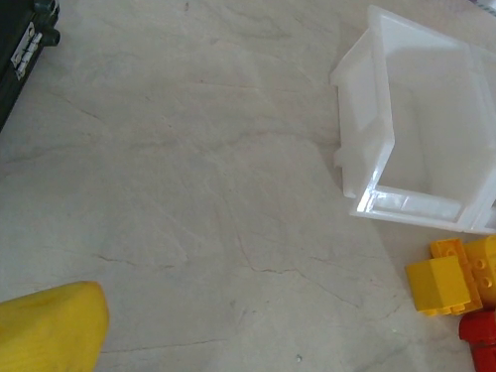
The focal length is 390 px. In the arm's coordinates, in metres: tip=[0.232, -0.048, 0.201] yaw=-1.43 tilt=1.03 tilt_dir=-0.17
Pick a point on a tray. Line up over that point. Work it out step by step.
Tray: at (408, 203)
Going straight down, the gripper lands at: (166, 342)
Error right in the image ≈ 0.168 m
Error up in the image ≈ 0.102 m
Image right, in the arm's axes = (cos(yaw), sin(yaw)) = (cos(-1.43), sin(-1.43)) = (0.140, -0.990)
Image up, in the arm's axes = (-sin(yaw), cos(yaw)) = (0.990, 0.140)
Move = error right × image right + error up × image up = 0.168 × (0.140, -0.990) + 0.102 × (0.990, 0.140) = (0.124, -0.152) m
Target = tip + move = (0.232, -0.048) + (0.124, -0.152) = (0.356, -0.200) m
Distance to move = √(0.124² + (-0.152)²) = 0.196 m
Lined up already (within 0.02 m)? 0.196 ≥ 0.02, so no
